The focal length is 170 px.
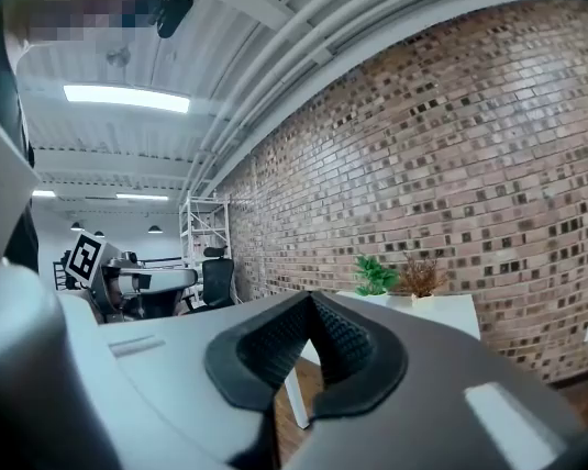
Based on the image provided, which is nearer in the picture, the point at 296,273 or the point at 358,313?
the point at 358,313

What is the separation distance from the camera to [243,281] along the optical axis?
2.323 metres

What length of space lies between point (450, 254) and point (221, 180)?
10.456 feet

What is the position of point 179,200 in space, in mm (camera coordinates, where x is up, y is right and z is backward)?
(847, -3094, -4038)

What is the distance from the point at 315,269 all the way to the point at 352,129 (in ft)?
3.476

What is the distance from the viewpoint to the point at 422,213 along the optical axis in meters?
0.702

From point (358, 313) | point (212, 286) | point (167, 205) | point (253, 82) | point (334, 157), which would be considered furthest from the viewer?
point (167, 205)

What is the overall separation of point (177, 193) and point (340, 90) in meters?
4.597

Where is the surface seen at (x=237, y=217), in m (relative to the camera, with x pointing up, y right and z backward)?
(0.228, -0.788, -2.302)

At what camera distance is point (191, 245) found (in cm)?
210.6

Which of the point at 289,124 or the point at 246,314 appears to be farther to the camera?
the point at 289,124

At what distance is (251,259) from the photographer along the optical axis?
2.083 meters

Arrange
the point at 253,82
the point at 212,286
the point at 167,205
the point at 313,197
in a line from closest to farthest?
1. the point at 313,197
2. the point at 253,82
3. the point at 212,286
4. the point at 167,205

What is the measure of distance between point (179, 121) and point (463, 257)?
3.063 m

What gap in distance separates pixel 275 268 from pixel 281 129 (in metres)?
1.411

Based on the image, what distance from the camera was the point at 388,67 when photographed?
0.653m

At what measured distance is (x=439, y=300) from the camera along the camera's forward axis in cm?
62.9

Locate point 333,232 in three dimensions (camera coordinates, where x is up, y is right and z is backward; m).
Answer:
(0.016, 0.273, -1.136)

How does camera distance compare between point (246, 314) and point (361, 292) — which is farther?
point (361, 292)

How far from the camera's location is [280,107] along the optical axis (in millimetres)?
1465

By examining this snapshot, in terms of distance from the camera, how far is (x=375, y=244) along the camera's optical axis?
3.015 feet

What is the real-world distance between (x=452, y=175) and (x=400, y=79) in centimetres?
67.6

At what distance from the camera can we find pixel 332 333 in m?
0.086
